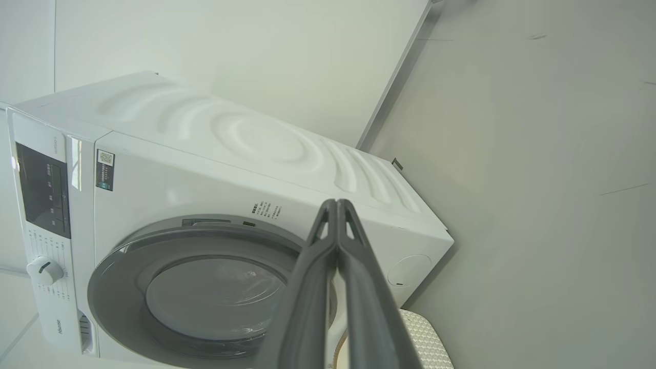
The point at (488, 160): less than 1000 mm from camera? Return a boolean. True
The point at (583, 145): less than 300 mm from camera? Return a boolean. False
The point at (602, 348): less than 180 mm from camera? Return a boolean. False
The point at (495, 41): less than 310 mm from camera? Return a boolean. False
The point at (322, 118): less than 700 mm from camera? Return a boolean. False
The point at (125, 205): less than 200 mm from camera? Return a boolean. False
